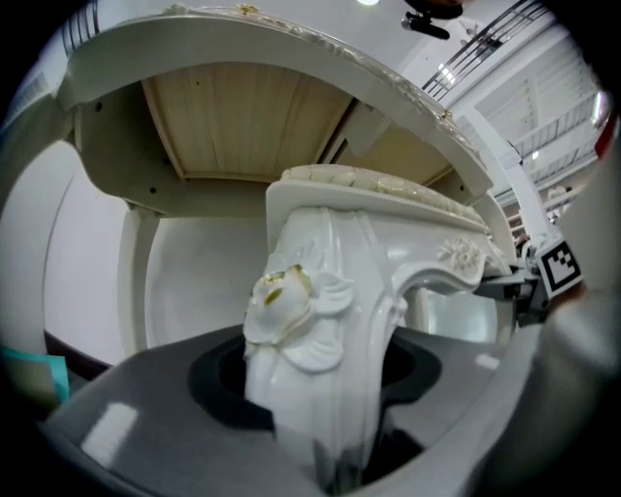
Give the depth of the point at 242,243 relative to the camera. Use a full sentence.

In camera coordinates, the point at 242,243 has a depth of 14.7in.

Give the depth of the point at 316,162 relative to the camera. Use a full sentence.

In camera coordinates, the point at 316,162 has a depth of 11.4in.

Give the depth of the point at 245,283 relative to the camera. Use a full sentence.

In camera coordinates, the point at 245,283 has a depth of 14.2in.

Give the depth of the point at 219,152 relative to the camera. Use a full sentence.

In camera coordinates, the point at 219,152 has a depth of 9.2in.

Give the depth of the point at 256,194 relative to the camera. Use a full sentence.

In camera coordinates, the point at 256,194 has a depth of 13.6in.

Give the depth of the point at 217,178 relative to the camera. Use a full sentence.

In camera coordinates, the point at 217,178 has a depth of 11.5in.

